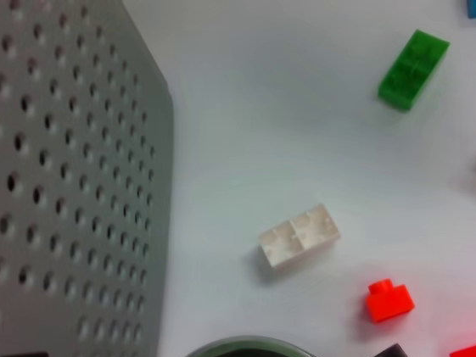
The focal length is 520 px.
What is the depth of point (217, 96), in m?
0.252
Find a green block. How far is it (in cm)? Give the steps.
Location: (411, 72)
Opposite edges: (390, 104), (433, 37)
Apparent span = sqrt((433 - 390)^2 + (104 - 37)^2) = 80 px
Actual span: about 3.3 cm
Distance from the camera = focal length * actual span / apparent span = 520 * 3.3 / 80 = 21.4 cm
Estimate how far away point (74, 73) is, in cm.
15.0
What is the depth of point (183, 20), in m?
0.268
